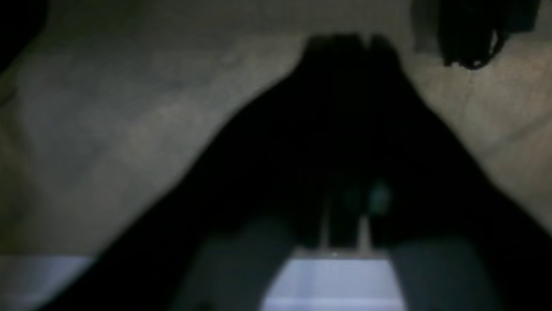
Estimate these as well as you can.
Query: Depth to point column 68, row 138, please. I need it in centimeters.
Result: ~93.9 centimeters
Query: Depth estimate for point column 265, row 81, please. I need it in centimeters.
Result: ~77.4 centimeters
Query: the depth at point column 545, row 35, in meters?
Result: ~0.639 meters
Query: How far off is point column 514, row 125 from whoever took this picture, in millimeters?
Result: ~762 millimeters
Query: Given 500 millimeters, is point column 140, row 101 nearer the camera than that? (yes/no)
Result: no
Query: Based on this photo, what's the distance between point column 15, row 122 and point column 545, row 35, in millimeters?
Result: ~865 millimeters
